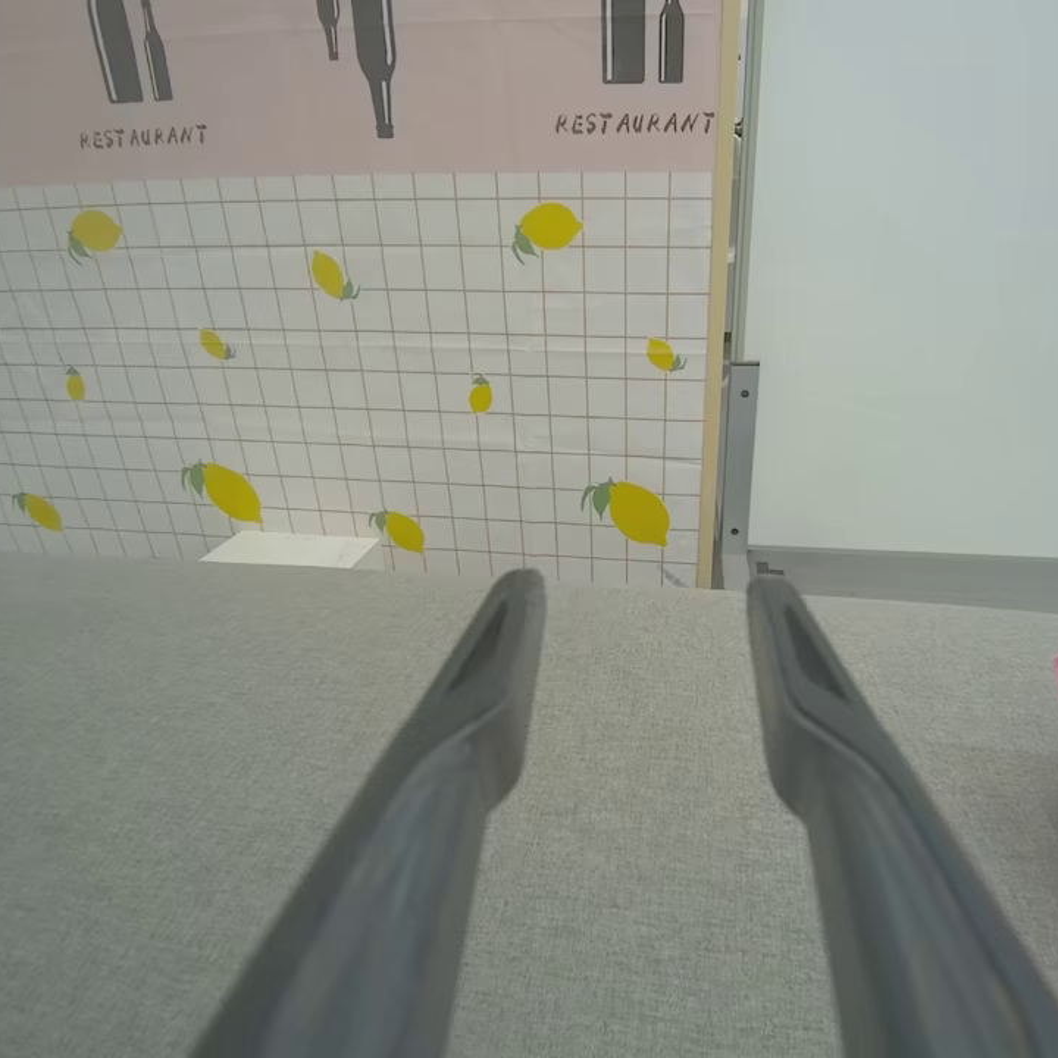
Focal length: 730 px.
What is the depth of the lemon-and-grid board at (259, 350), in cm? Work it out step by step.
Actual size ≈ 46.7 cm
Opposite edges: (259, 178), (259, 526)
Size in pixels = 526 - 178 = 348 px
Depth = focal length * actual size / size in pixels = 730 * 46.7 / 348 = 98.0 cm
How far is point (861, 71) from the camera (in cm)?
82.3
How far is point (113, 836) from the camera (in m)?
0.27
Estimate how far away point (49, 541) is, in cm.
113.1
